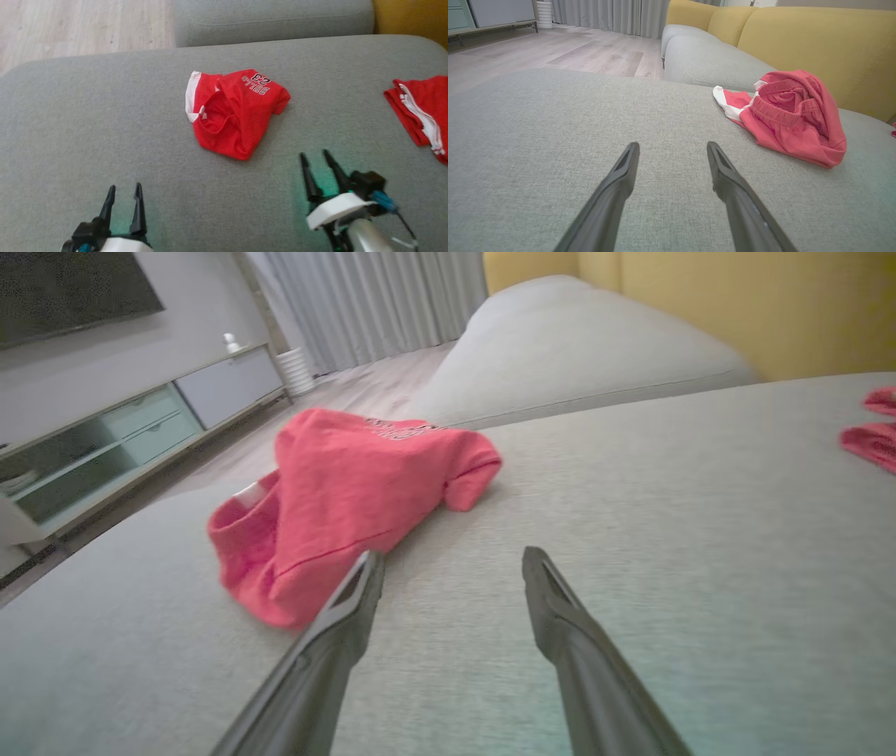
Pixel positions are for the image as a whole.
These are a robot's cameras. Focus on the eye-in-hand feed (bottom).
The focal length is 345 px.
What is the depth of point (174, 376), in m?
1.93
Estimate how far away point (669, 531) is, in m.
0.18
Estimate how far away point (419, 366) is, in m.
2.73
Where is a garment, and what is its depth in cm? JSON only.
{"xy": [344, 504], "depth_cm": 19.6}
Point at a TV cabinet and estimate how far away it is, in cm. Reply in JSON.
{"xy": [125, 428], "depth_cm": 169.1}
